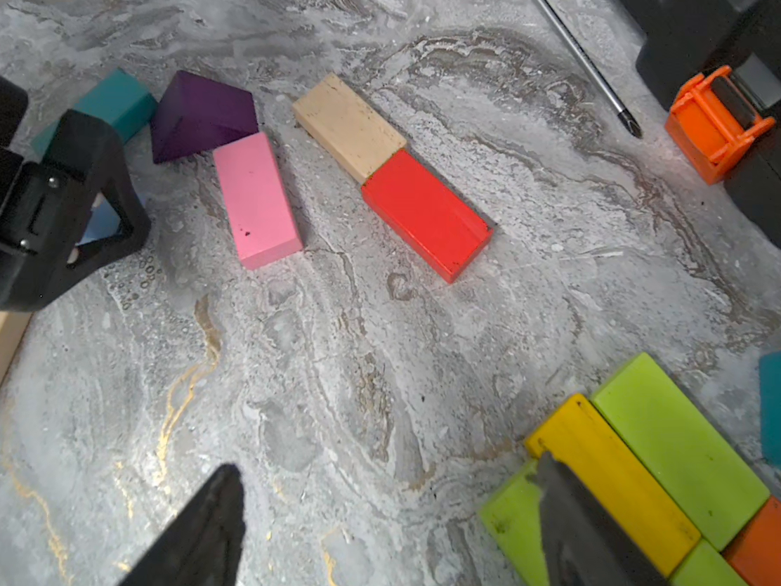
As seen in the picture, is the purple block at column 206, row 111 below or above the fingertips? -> Above
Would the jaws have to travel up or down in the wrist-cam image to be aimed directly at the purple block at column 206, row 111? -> Up
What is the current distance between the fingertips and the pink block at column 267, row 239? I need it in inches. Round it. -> Roughly 6 inches
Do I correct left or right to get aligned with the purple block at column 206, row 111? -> Left
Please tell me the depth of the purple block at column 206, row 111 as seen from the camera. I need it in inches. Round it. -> Roughly 9 inches
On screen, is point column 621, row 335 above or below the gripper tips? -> Above
